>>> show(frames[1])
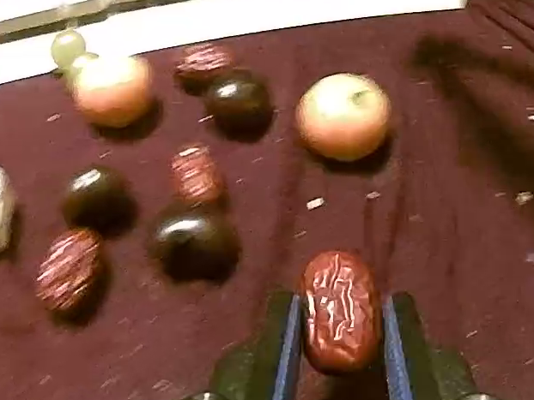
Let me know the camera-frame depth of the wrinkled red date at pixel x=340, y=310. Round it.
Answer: about 12 cm
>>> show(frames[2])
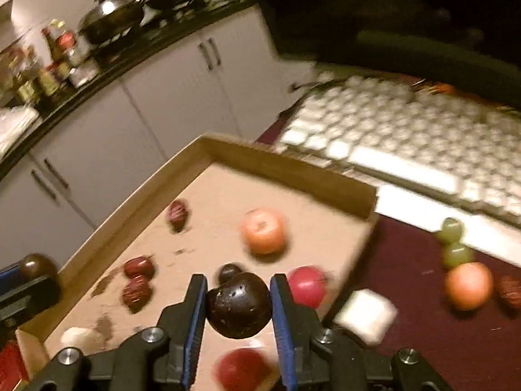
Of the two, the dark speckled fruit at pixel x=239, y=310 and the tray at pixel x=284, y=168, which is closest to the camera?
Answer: the dark speckled fruit
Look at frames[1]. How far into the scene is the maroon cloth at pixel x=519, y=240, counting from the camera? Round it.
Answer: about 20 cm
